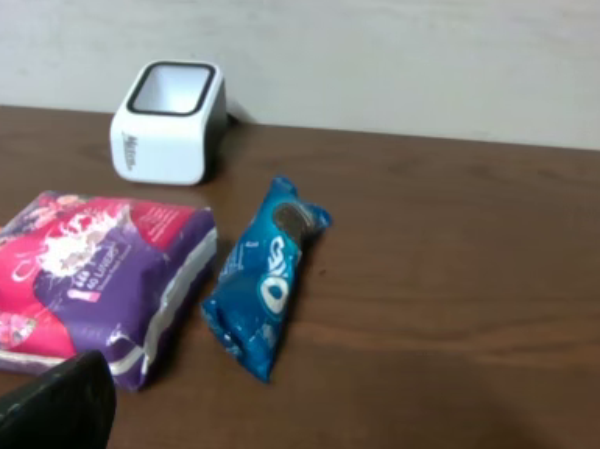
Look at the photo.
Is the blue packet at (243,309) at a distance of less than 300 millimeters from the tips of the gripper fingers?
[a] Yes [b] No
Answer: [a] Yes
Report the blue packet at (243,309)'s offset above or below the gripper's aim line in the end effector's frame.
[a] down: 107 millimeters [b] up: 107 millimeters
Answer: [a] down: 107 millimeters
